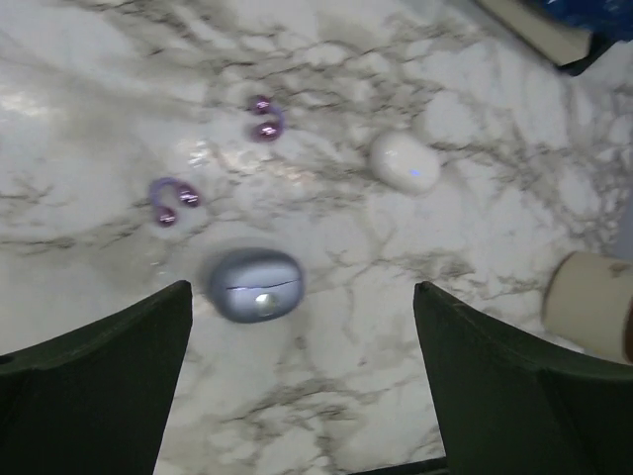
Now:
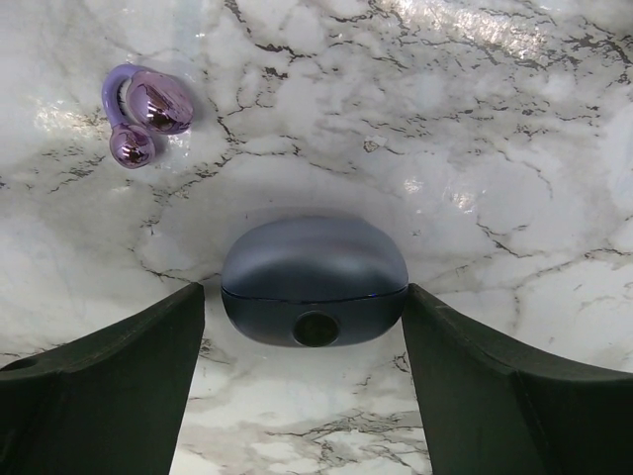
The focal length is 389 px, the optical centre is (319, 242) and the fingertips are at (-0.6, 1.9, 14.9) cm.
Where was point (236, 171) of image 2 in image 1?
[213, 229]
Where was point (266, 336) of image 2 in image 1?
[244, 311]
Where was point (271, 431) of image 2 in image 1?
[222, 420]
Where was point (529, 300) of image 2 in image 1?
[356, 291]
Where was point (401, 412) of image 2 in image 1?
[303, 381]
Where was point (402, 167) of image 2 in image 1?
[290, 224]
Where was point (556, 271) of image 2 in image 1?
[363, 273]
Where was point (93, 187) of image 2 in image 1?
[131, 242]
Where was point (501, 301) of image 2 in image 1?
[343, 293]
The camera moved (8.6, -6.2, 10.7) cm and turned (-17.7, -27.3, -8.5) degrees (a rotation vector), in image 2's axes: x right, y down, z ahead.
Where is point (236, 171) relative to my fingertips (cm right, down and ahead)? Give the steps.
Match in image 1: (213, 229)
Lens distortion: small
With the camera's turn undone = (213, 229) rotated by (17.7, 27.3, 8.5) degrees = (415, 100)
Parallax in x = 415 - 236 = 179 px
Pixels from centre = 415 - 319 = 96 px
Depth = (focal length * move right - pixels from centre * move ahead) / parallax = (389 * 8.6 - 96 * 10.7) / 179 = (3345.4 - 1027.2) / 179 = 2318.2 / 179 = 13.0 cm
Right of the camera = (x - centre x) * depth / focal length = (236 - 319) * 13.0 / 389 = -2.8 cm
Down from the camera = (y - centre y) * depth / focal length = (171 - 242) * 13.0 / 389 = -2.4 cm
From the fingertips = (right, down, depth) - fingertips = (-2.8, -2.4, 13.0) - (-0.6, 1.9, 14.9) = (-2.2, -4.3, -1.9) cm
Between the fingers? no
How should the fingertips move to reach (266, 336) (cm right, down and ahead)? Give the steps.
Match in image 1: (244, 311)
Lens distortion: small
With the camera's turn undone = (244, 311) rotated by (17.7, 27.3, 8.5) degrees = (434, 190)
Parallax in x = 434 - 266 = 168 px
Pixels from centre = 434 - 319 = 115 px
Depth = (focal length * move right - pixels from centre * move ahead) / parallax = (389 * 8.6 - 115 * 10.7) / 168 = (3345.4 - 1230.5) / 168 = 2114.9 / 168 = 12.6 cm
Right of the camera = (x - centre x) * depth / focal length = (266 - 319) * 12.6 / 389 = -1.7 cm
Down from the camera = (y - centre y) * depth / focal length = (336 - 242) * 12.6 / 389 = 3.0 cm
From the fingertips = (right, down, depth) - fingertips = (-1.7, 3.0, 12.6) - (-0.6, 1.9, 14.9) = (-1.1, 1.1, -2.3) cm
Between the fingers? maybe
